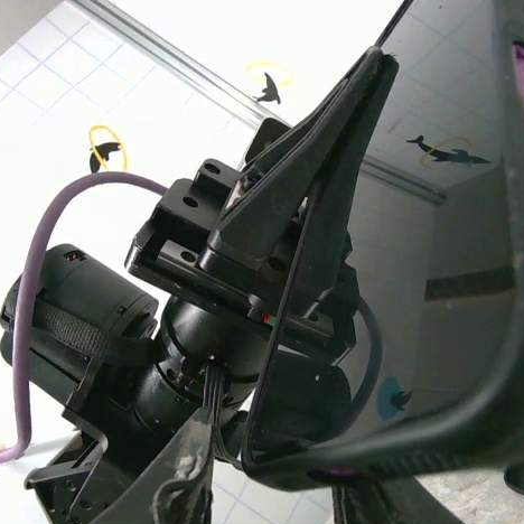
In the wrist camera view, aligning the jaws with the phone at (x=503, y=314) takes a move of 2.3 centimeters to the right and 4.8 centimeters up.
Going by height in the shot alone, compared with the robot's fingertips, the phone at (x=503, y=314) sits higher.
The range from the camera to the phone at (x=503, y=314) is 4.6 centimeters.
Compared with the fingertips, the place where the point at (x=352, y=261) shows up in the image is higher.
